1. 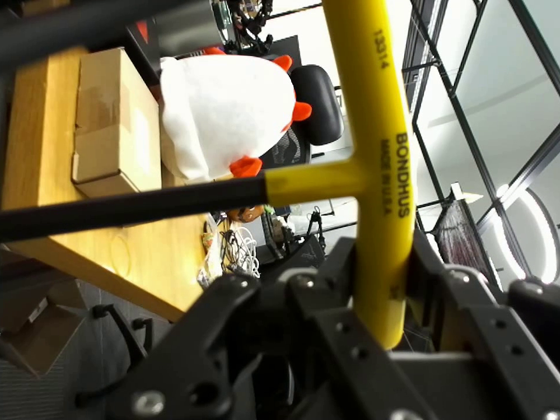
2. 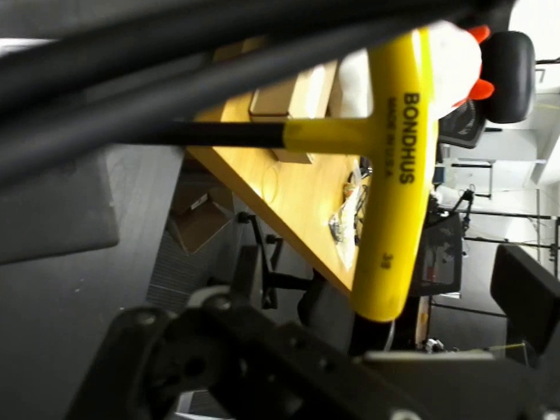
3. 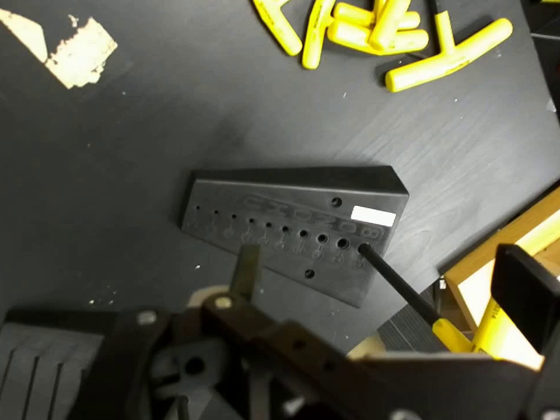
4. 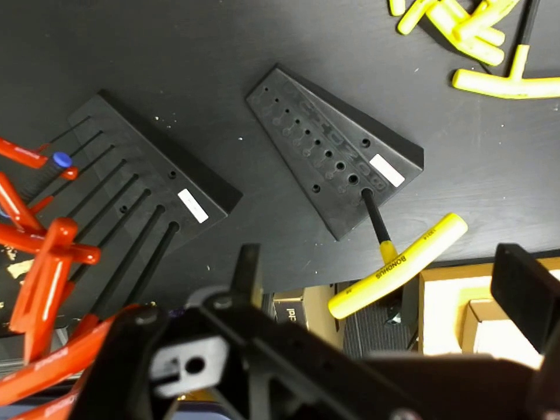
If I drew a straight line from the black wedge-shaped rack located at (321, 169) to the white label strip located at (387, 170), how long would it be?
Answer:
7.3 centimetres
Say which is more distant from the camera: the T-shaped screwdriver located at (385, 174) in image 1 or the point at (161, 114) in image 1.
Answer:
the point at (161, 114) in image 1
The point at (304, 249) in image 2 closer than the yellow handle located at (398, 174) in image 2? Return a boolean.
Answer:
false
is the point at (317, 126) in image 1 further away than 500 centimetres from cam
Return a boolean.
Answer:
false
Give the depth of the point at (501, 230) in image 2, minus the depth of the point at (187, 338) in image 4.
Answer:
478.1 centimetres
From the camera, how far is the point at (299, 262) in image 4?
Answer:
58.0 centimetres
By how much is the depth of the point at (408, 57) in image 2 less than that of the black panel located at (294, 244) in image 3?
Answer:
25.9 centimetres
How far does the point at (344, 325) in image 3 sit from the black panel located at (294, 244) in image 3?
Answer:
16.3 centimetres
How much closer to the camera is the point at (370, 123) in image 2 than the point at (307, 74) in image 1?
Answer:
183.0 centimetres
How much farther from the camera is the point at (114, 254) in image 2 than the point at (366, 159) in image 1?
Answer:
17.5 centimetres
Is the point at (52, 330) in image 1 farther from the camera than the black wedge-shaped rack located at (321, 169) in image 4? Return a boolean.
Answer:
true
